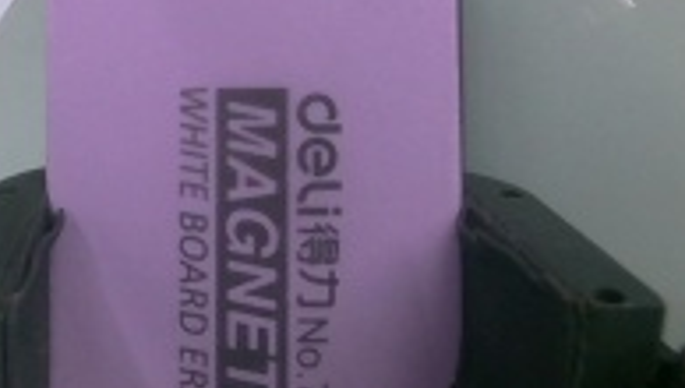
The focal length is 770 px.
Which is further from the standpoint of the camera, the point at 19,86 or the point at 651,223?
the point at 19,86

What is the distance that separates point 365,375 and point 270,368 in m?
0.011

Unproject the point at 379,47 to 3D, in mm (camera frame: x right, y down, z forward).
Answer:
(4, -17, 89)

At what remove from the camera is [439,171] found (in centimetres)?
9.0

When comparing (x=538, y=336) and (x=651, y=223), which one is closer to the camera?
(x=538, y=336)

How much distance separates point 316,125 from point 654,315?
1.49 inches

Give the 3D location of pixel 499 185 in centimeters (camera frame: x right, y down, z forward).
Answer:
(1.8, -0.1, 9.7)

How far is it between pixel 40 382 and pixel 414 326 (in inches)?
1.64

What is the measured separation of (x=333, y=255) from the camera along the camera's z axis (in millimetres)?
88

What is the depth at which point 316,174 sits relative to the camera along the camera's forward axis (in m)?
0.088

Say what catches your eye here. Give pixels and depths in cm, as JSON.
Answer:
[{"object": "flat purple eraser", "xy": [252, 195], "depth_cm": 8.7}]

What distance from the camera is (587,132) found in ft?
0.356

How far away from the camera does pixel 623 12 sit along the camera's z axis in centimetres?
10.7

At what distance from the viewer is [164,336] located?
0.086 metres

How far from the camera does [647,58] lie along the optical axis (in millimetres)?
106

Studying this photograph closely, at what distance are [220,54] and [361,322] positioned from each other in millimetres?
34

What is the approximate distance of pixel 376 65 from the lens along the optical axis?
89mm

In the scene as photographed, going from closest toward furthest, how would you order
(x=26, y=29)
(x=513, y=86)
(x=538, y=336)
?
1. (x=538, y=336)
2. (x=513, y=86)
3. (x=26, y=29)
